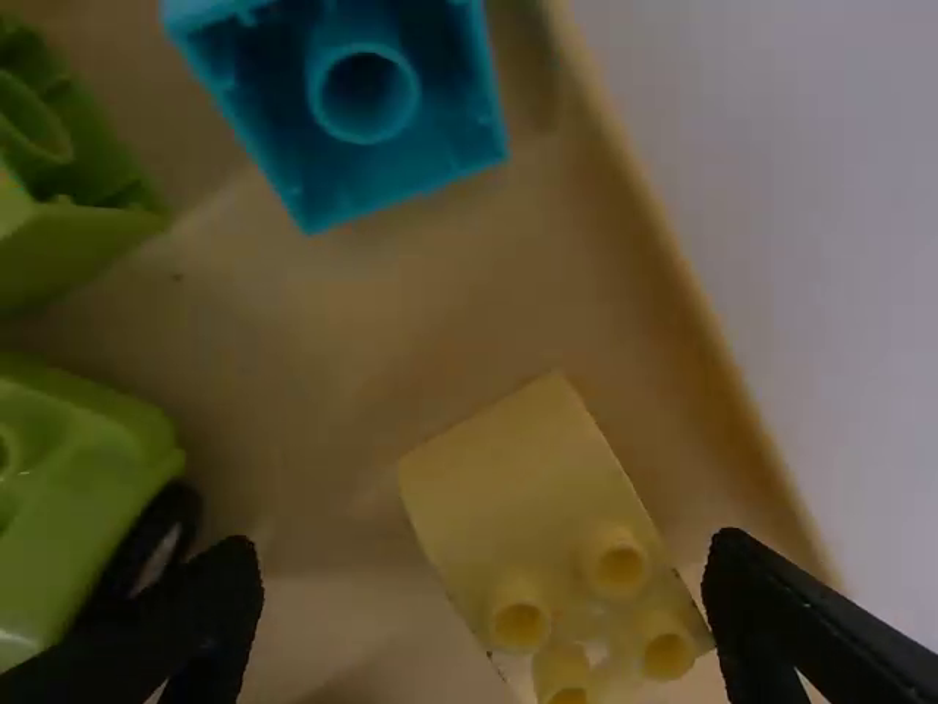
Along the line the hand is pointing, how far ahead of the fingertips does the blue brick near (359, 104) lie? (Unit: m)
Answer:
0.015 m in the pointing direction.
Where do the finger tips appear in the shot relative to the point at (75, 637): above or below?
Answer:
The finger tips appear above the point at (75, 637) in the shot.
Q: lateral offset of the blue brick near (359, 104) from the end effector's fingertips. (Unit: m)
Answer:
About 0.017 m to the left.
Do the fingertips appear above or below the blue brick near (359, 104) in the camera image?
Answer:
The fingertips appear below the blue brick near (359, 104) in the camera image.
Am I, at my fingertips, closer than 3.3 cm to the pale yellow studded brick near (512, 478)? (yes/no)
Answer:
yes
